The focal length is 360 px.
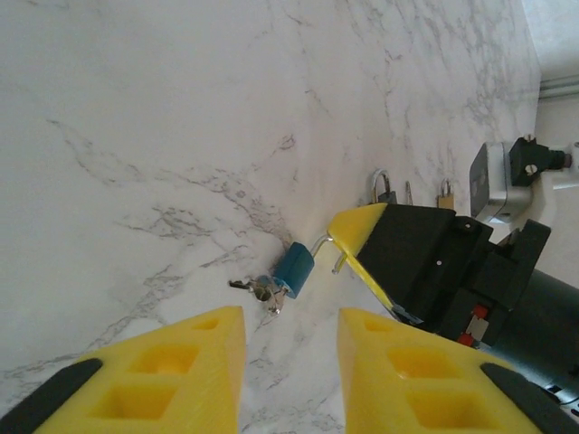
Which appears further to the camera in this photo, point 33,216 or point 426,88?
point 426,88

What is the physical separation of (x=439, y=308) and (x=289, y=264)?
79mm

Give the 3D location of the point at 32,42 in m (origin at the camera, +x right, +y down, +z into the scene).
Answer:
(-0.084, -0.057, 0.116)

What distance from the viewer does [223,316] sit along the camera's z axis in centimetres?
8.4

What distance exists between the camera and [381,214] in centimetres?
19.7

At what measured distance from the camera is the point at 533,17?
59.4cm

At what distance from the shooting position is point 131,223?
143mm

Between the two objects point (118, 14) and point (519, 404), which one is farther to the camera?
point (118, 14)

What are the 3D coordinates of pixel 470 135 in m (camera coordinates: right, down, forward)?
(0.223, -0.098, 0.429)

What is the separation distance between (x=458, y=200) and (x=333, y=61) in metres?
0.260

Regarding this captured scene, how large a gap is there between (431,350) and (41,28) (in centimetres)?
15.0

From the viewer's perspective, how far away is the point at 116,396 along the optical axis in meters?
0.060

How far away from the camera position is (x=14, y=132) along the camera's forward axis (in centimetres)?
11.4

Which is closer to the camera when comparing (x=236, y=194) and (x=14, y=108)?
(x=14, y=108)

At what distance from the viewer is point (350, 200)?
252 millimetres

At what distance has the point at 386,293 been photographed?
0.181m

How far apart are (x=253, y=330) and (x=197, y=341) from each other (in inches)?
4.99

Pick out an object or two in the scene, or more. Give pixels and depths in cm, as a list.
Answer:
- thin pale key [408, 192]: 31.5 cm
- blue padlock [294, 268]: 19.8 cm
- brass padlock [445, 193]: 37.4 cm
- small black padlock [384, 188]: 28.6 cm
